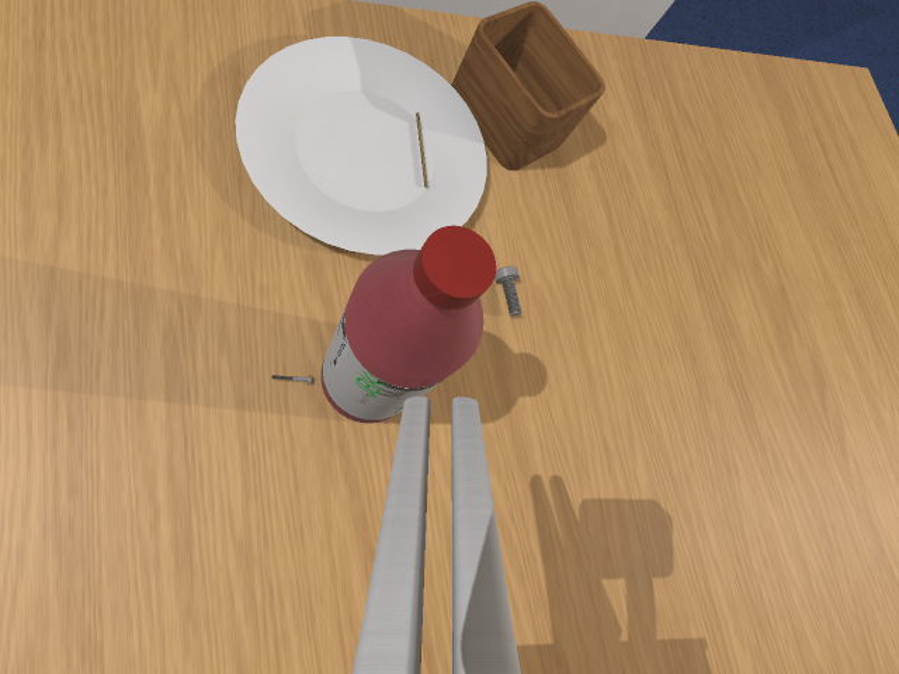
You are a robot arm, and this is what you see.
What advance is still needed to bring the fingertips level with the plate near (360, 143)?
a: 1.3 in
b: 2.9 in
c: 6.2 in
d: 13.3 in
d: 13.3 in
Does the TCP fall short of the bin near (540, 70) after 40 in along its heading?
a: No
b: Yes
a: No
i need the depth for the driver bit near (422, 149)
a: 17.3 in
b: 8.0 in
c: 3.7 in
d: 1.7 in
a: 17.3 in
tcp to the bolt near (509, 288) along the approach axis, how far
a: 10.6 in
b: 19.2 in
a: 10.6 in
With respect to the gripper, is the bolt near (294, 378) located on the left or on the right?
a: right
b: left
b: left
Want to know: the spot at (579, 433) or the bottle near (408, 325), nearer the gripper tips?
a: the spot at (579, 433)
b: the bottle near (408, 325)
b: the bottle near (408, 325)
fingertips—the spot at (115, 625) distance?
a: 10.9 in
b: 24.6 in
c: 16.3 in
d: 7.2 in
a: 10.9 in
